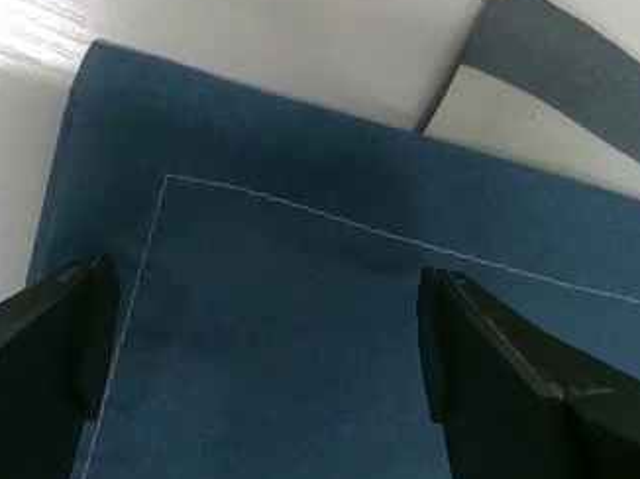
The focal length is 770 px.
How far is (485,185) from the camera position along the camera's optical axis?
0.161 metres

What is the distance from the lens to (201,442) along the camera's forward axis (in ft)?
0.538

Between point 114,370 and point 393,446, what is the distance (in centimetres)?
6.3

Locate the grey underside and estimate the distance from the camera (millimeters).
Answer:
(607, 93), 160 millimeters

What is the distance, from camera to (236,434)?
6.50 inches

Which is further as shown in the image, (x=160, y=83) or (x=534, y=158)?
(x=534, y=158)

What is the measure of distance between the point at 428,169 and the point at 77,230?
0.070 meters

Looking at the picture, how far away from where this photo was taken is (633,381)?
9.4 cm

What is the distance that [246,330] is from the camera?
15.9 cm

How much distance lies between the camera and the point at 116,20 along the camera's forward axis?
0.137m

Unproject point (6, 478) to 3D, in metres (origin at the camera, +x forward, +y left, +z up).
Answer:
(0.105, 0.043, -0.032)

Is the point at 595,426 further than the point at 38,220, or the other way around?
the point at 38,220

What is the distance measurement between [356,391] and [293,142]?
0.056 meters

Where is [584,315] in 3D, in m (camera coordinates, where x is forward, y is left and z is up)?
(0.175, -0.059, -0.017)

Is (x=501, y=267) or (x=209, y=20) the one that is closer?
(x=209, y=20)

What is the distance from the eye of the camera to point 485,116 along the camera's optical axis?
15.7 cm

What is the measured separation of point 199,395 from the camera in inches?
6.34

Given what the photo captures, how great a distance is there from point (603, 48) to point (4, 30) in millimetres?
117
